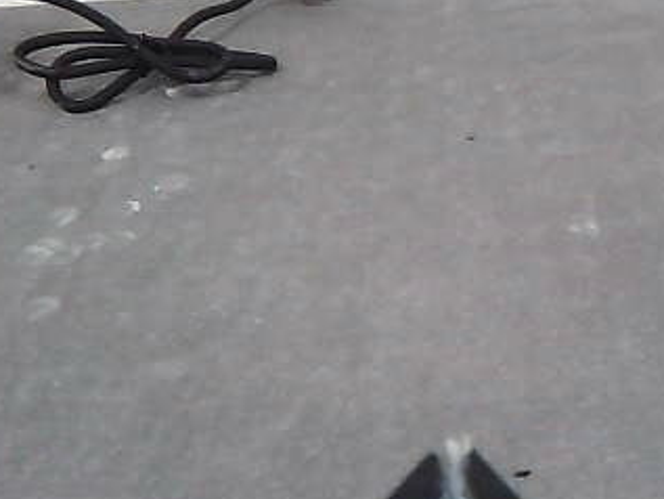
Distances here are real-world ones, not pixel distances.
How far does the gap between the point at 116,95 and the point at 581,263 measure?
31.6 centimetres

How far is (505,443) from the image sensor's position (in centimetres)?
29.9

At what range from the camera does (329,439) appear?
309 millimetres

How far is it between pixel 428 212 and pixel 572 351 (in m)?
0.119

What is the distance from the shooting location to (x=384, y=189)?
0.456 metres

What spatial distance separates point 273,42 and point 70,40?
0.420 ft

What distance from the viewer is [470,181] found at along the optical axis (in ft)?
1.491

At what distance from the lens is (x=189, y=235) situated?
43.6 cm

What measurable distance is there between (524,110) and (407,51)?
0.122 metres

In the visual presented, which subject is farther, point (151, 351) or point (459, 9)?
point (459, 9)

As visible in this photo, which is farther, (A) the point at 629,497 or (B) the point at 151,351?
(B) the point at 151,351

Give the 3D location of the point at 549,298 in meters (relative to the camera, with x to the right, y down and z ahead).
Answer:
(0.085, 0.019, 0.364)

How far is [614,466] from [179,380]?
15.6cm

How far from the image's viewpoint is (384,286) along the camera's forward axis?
0.384 meters

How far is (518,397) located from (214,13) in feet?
1.451

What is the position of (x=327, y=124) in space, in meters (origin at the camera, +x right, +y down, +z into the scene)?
(-0.002, -0.068, 0.527)

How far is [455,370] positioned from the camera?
0.333m

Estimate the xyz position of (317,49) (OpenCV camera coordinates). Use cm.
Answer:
(-0.9, -13.1, 63.1)

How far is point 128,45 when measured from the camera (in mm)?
578

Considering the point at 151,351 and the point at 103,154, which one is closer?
the point at 151,351

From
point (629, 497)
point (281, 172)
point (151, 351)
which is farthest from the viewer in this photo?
point (281, 172)

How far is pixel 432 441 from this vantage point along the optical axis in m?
0.303

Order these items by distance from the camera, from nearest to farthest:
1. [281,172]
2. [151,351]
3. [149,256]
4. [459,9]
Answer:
[151,351], [149,256], [281,172], [459,9]
